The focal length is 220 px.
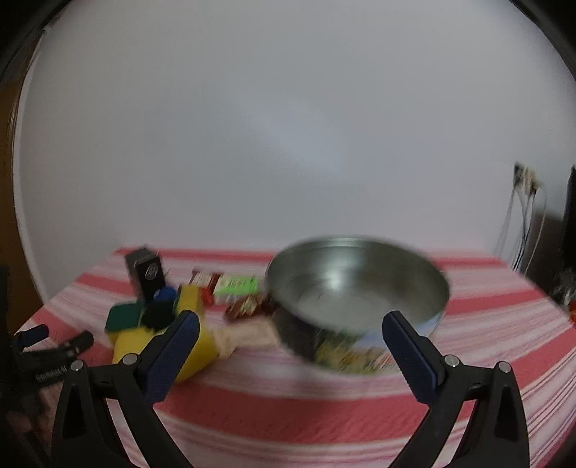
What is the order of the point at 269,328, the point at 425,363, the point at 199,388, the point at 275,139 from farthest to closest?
1. the point at 275,139
2. the point at 269,328
3. the point at 199,388
4. the point at 425,363

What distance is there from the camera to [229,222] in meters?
0.499

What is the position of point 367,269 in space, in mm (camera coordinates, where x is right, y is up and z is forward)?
(136, -38, 373)

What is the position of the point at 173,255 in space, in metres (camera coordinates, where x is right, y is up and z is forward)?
(-0.290, -0.020, 0.508)

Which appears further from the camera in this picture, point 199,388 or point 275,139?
point 275,139

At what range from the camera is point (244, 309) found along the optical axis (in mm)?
286

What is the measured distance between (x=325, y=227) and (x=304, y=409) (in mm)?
372

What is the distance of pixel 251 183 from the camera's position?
17.97 inches

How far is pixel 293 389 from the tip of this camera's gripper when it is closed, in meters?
0.127

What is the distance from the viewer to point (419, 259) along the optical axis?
30.9 cm

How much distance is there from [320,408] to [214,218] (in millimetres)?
444

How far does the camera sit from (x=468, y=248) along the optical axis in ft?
1.589

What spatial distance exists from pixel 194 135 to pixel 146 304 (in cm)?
36.4

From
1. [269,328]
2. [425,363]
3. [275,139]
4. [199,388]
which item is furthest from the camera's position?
[275,139]

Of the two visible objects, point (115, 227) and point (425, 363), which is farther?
point (115, 227)

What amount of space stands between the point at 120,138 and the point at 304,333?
0.639 m

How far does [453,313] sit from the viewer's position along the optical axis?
26.6cm

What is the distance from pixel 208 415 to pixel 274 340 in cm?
12.2

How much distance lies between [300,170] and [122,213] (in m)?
0.511

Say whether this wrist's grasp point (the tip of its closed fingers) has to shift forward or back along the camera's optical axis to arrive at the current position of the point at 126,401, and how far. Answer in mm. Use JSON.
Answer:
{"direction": "back", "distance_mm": 89}

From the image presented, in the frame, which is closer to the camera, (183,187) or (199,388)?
(199,388)

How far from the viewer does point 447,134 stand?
0.370 m

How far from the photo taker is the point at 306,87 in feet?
1.171

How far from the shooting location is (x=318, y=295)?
348mm

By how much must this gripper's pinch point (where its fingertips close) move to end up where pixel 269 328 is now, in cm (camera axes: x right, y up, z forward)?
(-2.6, -6.4, 13.7)

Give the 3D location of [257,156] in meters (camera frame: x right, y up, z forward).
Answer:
(-0.066, 0.186, 0.430)

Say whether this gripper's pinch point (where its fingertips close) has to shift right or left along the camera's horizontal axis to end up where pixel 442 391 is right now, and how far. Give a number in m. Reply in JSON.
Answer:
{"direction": "right", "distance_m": 0.048}
